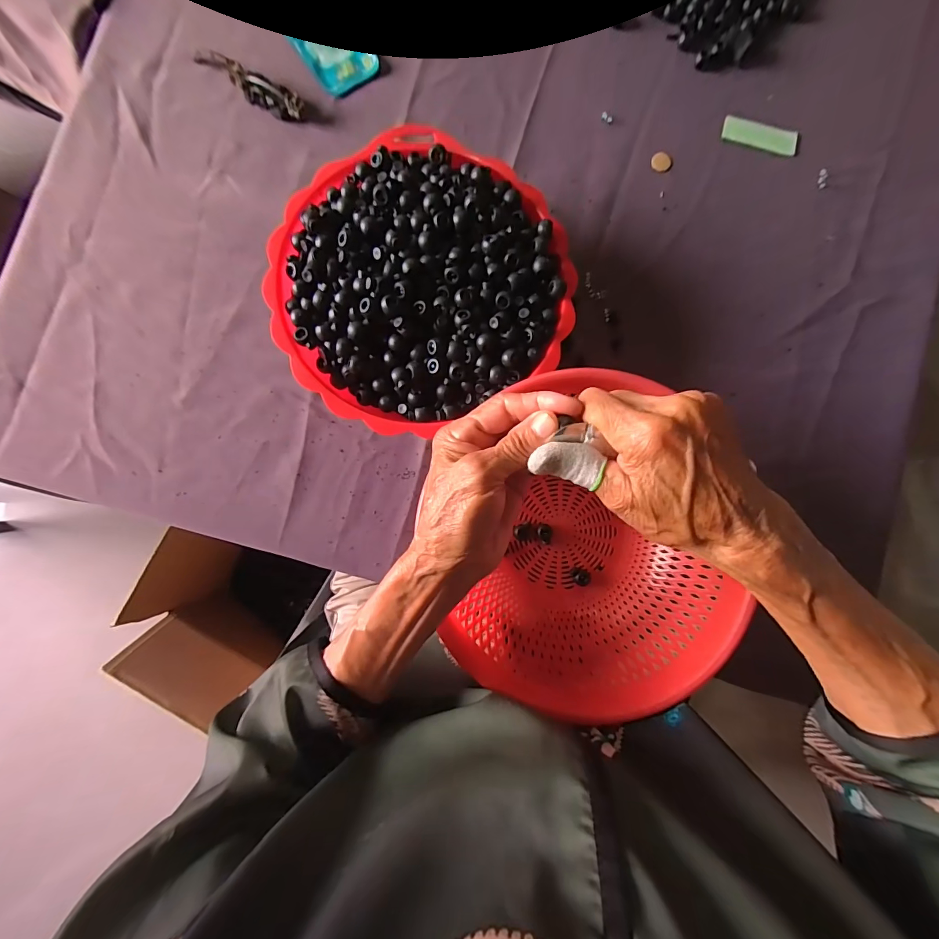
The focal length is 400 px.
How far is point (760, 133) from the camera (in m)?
0.42
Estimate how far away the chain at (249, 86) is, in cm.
39.6
